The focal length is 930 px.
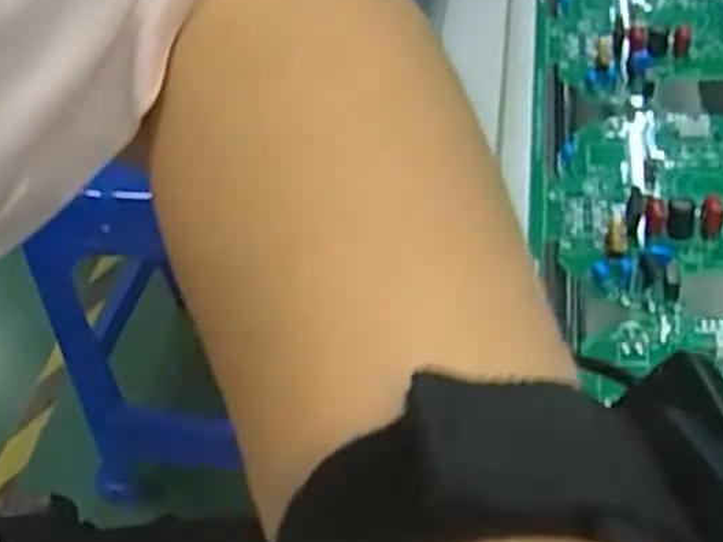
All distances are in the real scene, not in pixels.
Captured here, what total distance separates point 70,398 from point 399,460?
1.229 metres

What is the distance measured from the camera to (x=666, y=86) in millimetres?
373

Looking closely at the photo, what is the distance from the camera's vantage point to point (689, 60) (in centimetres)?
37.5

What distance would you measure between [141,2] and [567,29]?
0.265 meters

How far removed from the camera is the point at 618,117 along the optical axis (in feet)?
1.166

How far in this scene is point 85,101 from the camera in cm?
19.5

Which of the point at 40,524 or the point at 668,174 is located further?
the point at 40,524

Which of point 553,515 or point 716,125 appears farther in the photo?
point 716,125

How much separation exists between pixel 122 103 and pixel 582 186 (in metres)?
0.188

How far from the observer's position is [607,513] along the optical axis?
0.125 meters

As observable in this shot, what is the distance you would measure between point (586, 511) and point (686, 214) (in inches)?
7.84

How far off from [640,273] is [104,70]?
0.180 metres

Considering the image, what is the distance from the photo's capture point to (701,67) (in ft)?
1.218

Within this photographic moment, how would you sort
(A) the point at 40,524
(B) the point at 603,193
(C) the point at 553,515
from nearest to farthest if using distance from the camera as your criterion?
(C) the point at 553,515, (B) the point at 603,193, (A) the point at 40,524

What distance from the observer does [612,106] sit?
360 mm

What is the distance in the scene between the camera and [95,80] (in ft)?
0.624

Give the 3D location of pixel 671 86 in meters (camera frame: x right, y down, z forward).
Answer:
(0.126, -0.075, 0.372)

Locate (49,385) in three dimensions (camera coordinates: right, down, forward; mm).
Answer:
(-424, 154, 1277)

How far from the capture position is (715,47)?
0.379m

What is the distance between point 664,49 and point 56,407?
3.558 ft

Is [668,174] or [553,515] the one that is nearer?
[553,515]

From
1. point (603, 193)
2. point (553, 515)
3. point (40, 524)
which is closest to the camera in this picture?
point (553, 515)

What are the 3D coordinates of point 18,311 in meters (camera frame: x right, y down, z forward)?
(-0.429, 0.050, 1.166)
